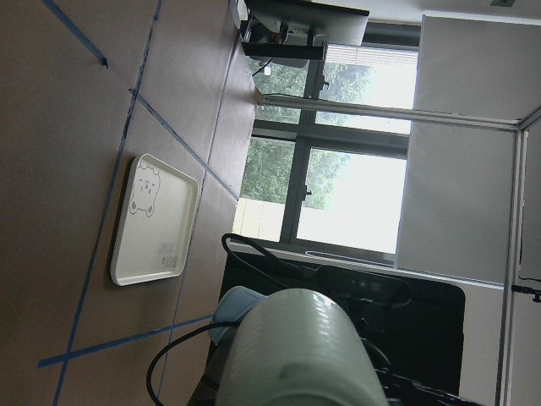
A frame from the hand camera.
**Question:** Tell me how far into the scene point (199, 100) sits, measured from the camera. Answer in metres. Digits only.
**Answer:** 0.882

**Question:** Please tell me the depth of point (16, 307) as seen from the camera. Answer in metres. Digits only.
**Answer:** 0.434

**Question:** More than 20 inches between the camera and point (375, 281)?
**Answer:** No

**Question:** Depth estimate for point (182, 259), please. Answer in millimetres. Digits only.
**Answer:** 913

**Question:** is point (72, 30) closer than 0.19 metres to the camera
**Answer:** No

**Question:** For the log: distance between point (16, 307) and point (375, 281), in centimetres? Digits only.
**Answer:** 38.7

